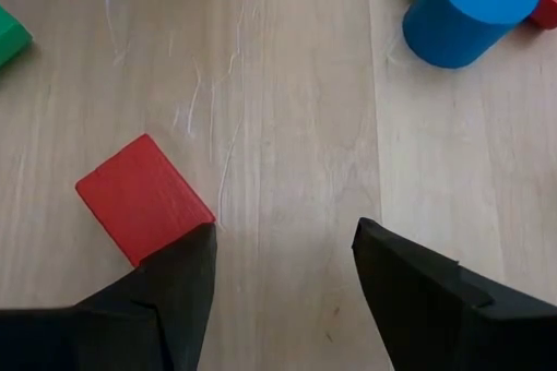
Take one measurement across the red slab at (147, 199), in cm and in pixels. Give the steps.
Physical size ~ 2.9 cm
Edges: (107, 230), (180, 175)
Size in pixels = sqrt((180 - 107)**2 + (230 - 175)**2) = 91 px
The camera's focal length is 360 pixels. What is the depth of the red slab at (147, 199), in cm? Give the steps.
Depth = focal length * physical size / size in pixels = 360 * 2.9 / 91 = 11.5 cm
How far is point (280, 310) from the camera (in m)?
0.127
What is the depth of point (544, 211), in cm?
14.1
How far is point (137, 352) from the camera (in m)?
0.051
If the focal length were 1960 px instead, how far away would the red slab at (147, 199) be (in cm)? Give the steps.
Depth = focal length * physical size / size in pixels = 1960 * 2.9 / 91 = 62.5 cm
